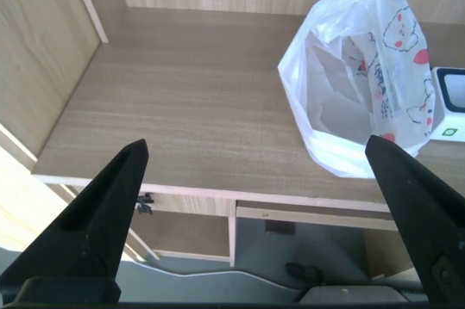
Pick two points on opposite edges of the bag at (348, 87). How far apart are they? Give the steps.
Actual span ≈ 21.8 cm
Edges: (291, 107), (429, 61)
Apparent span = √((429 - 291)² + (107 - 61)²) = 145 px
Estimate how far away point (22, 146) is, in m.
0.407
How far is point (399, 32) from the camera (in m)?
0.453
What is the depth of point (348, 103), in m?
0.499
